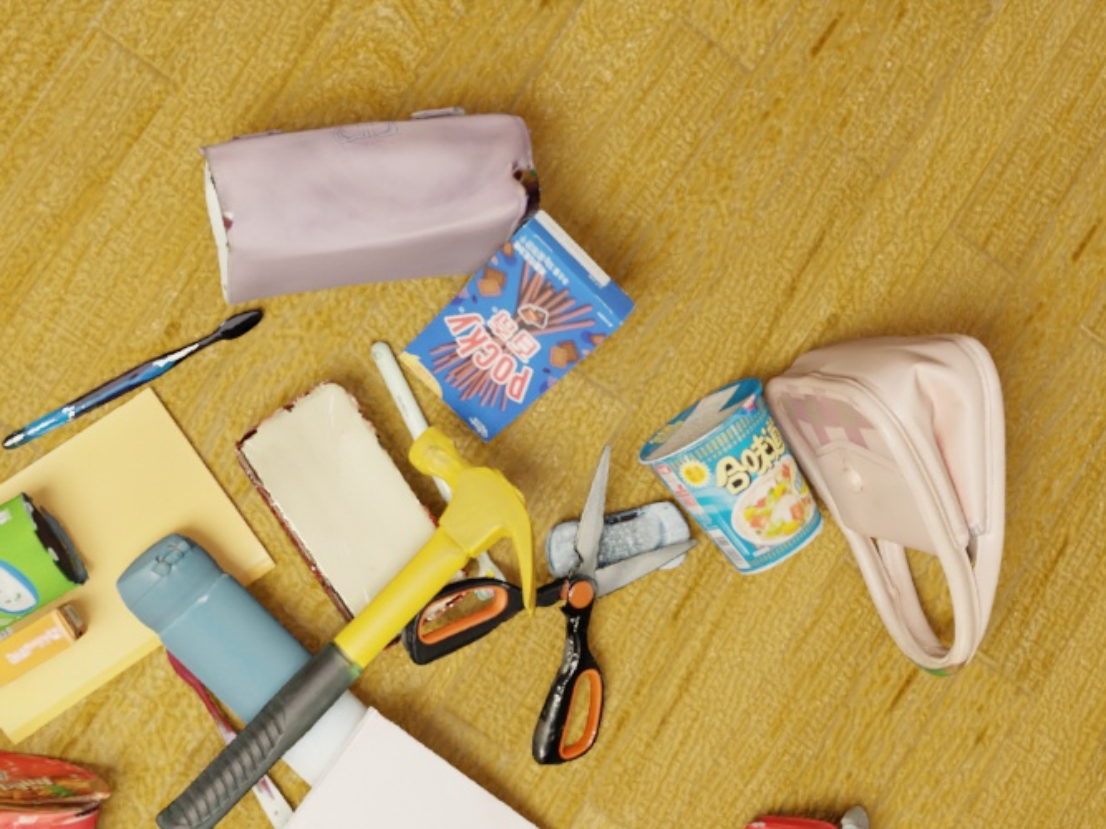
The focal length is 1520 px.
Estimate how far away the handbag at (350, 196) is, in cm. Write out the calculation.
Edges: (211, 224), (537, 181)
Real size across the line of sight ≈ 20.7 cm
Size in the image = √((537 − 211)² + (224 − 181)²) = 329 px
Distance = focal length × real size ÷ size in the image = 1520 × 20.7 ÷ 329 = 95.6 cm
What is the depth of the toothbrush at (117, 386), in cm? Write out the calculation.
Edges: (1, 445), (263, 313)
Real size across the line of sight ≈ 19.2 cm
Size in the image = √((263 − 1)² + (445 − 313)²) = 293 px
Distance = focal length × real size ÷ size in the image = 1520 × 19.2 ÷ 293 = 99.6 cm
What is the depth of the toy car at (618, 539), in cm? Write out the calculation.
Edges: (544, 553), (689, 524)
Real size across the line of sight ≈ 10.3 cm
Size in the image = √((689 − 544)² + (553 − 524)²) = 148 px
Distance = focal length × real size ÷ size in the image = 1520 × 10.3 ÷ 148 = 105.8 cm
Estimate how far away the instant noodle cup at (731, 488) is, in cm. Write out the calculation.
Edges: (691, 405), (789, 557)
Real size across the line of sight ≈ 12.4 cm
Size in the image = √((789 − 691)² + (557 − 405)²) = 181 px
Distance = focal length × real size ÷ size in the image = 1520 × 12.4 ÷ 181 = 104.1 cm
